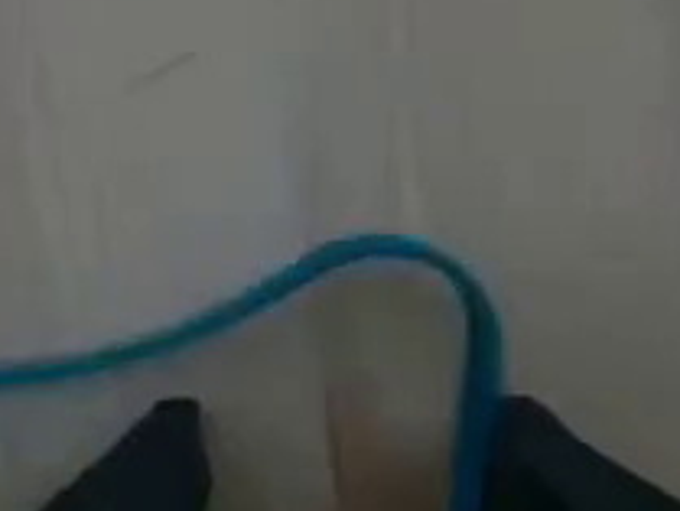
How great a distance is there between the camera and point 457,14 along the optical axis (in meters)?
0.11

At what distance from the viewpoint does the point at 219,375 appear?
10.1cm

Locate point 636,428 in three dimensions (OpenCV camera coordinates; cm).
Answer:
(2.8, 1.7, 10.4)

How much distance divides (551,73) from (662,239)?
0.02 m

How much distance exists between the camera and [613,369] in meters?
0.10

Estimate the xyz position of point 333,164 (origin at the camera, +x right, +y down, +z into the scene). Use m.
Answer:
(-0.001, -0.009, 0.104)

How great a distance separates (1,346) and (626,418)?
0.06 m

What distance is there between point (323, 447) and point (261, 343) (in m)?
0.01

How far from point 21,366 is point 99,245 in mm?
14

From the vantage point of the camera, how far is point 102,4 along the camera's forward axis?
0.341 ft

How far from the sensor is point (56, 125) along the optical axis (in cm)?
10.2

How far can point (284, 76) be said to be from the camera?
10.5 centimetres

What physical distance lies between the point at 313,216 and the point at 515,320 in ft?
0.07

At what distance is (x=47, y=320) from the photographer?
10.0 cm

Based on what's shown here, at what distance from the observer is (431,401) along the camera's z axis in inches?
4.04

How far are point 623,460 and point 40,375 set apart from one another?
0.185 ft

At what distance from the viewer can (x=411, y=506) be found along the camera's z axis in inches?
4.00

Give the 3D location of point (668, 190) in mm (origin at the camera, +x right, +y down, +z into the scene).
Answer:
(32, -6, 107)
